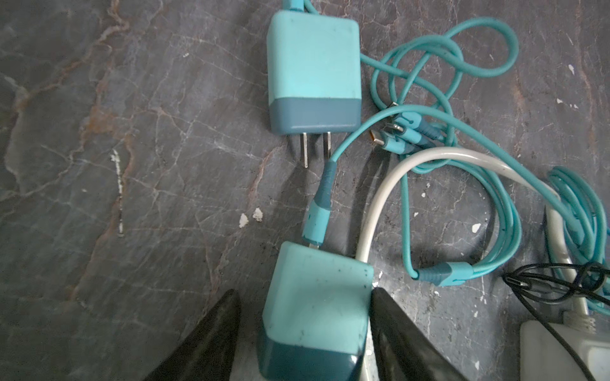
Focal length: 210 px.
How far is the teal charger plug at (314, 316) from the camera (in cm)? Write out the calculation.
Physical size ≈ 4.4 cm
Opposite edges: (264, 308), (367, 326)
Size in the image = √((367 - 264)² + (326 - 308)²) = 105 px
Depth = focal length · physical size / size in the image = 210 · 4.4 / 105 = 8.8 cm
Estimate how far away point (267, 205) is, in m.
0.108
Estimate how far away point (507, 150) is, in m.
0.166
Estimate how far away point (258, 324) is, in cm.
9.9
